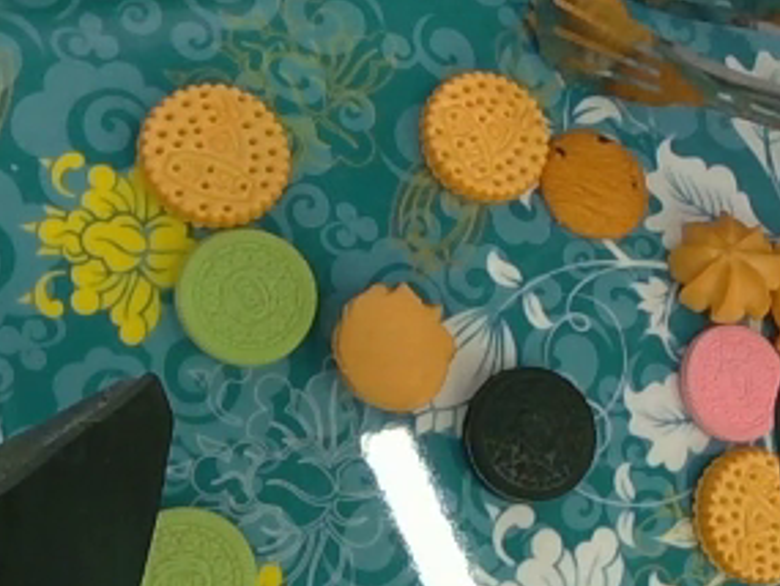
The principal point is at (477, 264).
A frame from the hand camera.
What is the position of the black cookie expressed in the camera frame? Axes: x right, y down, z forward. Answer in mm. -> (16, 54, 358)
